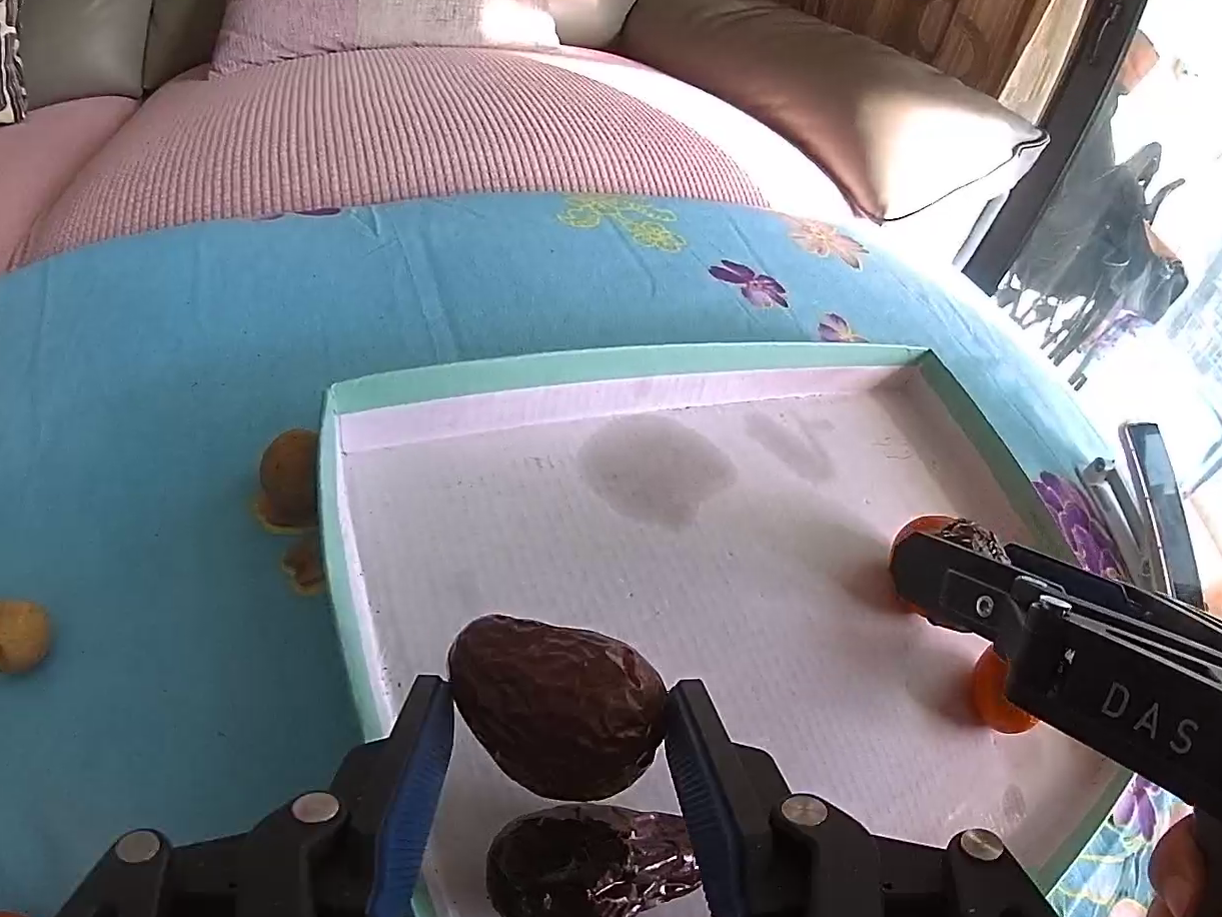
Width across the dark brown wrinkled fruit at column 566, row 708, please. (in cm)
4.1 centimeters.
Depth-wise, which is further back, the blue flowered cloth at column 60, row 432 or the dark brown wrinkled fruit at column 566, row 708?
The blue flowered cloth.
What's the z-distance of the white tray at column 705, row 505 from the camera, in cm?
21.3 centimeters.
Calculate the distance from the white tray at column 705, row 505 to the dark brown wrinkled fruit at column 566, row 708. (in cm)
12.5 centimeters.
